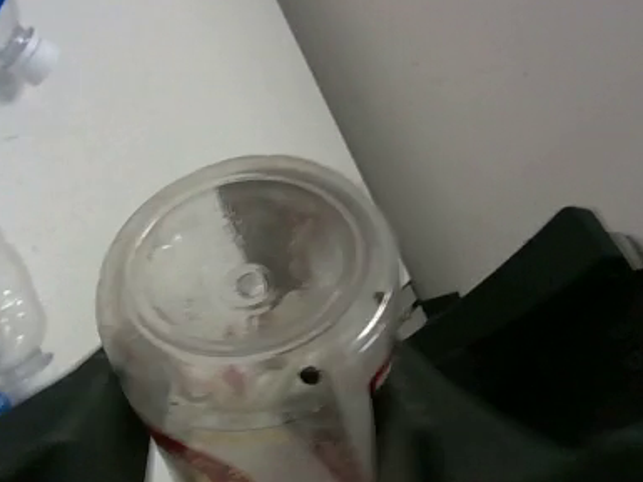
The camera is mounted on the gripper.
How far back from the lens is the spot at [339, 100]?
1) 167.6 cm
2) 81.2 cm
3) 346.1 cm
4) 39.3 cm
2)

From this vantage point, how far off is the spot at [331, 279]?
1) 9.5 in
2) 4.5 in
2)

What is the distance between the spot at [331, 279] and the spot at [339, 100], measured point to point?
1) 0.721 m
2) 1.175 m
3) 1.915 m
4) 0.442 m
1)

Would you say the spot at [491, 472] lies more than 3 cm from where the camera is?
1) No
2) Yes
2)

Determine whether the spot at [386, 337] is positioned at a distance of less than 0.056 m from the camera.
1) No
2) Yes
1)

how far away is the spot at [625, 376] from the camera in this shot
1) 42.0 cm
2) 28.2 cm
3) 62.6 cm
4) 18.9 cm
4)

